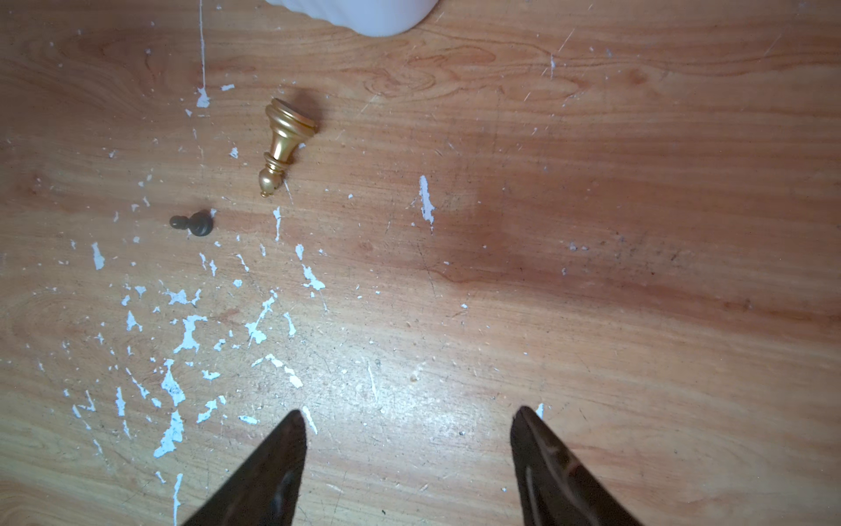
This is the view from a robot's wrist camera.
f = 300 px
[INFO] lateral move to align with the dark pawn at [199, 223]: 14.9 centimeters left.
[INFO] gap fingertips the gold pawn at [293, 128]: 16.2 centimeters.
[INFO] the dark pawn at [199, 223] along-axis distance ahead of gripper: 12.9 centimeters.
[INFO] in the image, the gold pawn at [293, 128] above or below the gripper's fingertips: Above.
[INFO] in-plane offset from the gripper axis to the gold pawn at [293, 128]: 7.2 centimeters left / 7.3 centimeters up.
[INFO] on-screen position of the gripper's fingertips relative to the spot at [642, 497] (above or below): Above.
